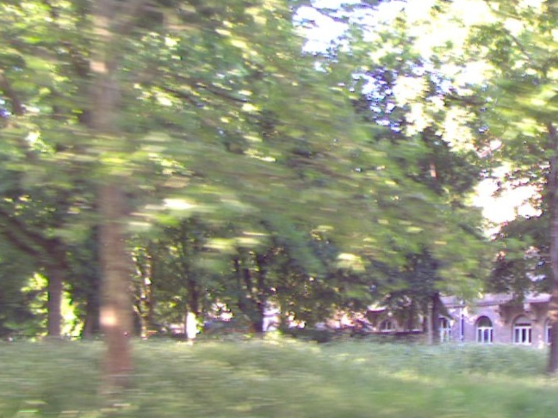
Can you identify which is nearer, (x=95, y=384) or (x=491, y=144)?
(x=491, y=144)

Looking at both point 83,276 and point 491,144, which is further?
point 83,276

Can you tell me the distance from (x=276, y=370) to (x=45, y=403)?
3.56 metres

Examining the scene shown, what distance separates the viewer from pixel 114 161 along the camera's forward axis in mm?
9522

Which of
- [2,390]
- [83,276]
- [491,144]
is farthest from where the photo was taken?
[83,276]

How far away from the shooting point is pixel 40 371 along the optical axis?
11391mm

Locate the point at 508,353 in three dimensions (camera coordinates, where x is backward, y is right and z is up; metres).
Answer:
(-20.22, 5.68, -3.40)

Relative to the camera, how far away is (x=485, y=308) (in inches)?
2285

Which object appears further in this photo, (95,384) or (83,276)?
(83,276)

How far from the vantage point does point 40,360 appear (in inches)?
460

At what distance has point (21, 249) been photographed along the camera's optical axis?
1961cm

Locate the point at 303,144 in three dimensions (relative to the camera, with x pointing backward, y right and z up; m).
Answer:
(-12.56, 0.39, 0.87)

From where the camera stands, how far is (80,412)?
1127 cm

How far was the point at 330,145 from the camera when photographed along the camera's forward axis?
1252 cm

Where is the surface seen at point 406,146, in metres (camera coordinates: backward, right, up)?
(-12.91, 1.93, 0.89)

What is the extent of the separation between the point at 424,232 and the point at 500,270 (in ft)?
84.4

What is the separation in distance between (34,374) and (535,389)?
770 centimetres

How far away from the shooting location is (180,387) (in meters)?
11.1

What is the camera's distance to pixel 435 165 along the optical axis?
105 ft

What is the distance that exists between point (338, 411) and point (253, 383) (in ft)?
4.77

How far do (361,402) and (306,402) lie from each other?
108 centimetres

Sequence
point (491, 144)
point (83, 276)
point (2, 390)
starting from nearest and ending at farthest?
point (491, 144), point (2, 390), point (83, 276)

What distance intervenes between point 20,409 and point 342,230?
189 inches
